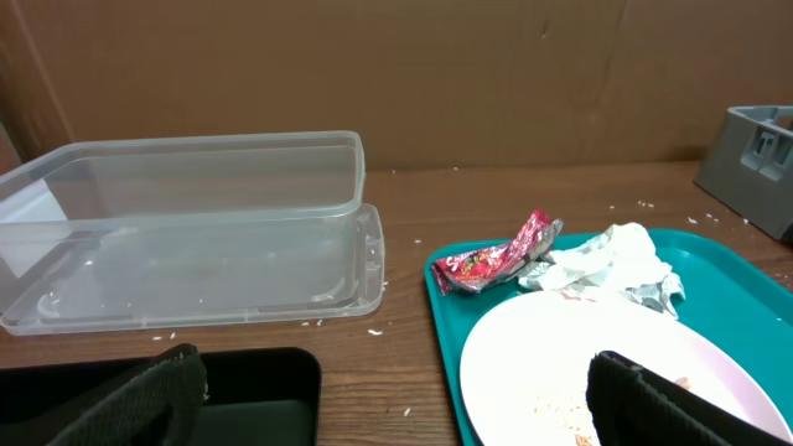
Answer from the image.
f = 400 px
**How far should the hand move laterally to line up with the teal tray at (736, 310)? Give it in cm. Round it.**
right by 29

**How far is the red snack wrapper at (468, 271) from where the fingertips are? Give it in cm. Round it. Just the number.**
28

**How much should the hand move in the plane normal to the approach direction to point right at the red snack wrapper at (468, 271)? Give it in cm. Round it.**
right by 6 and down by 13

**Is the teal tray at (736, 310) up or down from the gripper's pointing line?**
down

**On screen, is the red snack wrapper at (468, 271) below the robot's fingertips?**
no

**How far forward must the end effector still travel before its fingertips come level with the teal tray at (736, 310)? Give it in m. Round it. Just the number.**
0.21

